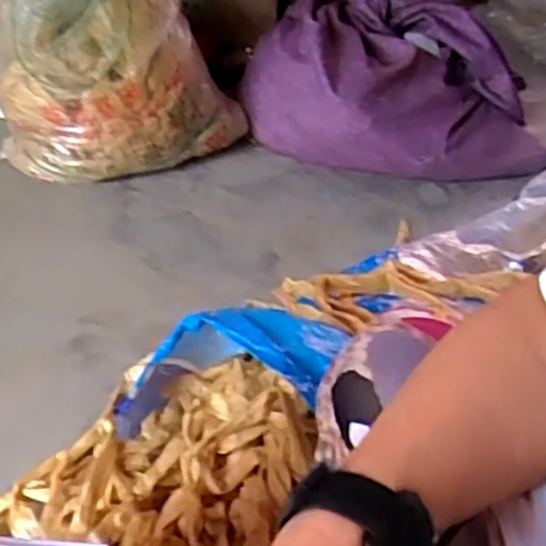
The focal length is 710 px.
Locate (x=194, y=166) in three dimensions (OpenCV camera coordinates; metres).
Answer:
(-0.147, -0.200, 1.330)

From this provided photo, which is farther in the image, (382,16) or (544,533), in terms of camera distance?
(382,16)

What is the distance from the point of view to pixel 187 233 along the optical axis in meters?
1.209

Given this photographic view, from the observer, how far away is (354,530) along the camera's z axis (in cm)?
26.7

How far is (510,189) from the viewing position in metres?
1.314

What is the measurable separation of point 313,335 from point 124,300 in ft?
1.473

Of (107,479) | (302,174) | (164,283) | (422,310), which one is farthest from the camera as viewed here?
(302,174)

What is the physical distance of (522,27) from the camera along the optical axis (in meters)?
1.888

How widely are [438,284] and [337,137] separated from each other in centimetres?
44.1

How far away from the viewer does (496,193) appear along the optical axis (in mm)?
1311

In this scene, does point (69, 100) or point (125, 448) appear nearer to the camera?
point (125, 448)

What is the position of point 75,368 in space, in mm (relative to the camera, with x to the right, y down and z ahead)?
(-265, 128, 961)

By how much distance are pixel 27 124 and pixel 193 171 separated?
11.90 inches

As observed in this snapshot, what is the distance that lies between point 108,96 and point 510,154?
0.752 m

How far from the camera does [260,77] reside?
4.438ft

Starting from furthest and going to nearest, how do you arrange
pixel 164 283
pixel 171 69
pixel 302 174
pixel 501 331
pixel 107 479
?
pixel 302 174, pixel 171 69, pixel 164 283, pixel 107 479, pixel 501 331

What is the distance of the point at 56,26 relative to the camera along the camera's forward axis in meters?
1.150

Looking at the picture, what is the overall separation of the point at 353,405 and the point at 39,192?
0.992 meters

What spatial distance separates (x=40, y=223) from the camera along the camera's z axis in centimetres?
116.9

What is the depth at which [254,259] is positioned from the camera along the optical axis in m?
1.179

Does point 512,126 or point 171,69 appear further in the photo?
point 512,126

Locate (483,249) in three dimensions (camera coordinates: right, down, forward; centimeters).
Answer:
(31.1, -3.5, 104.0)

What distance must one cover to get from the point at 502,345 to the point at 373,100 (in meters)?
1.008
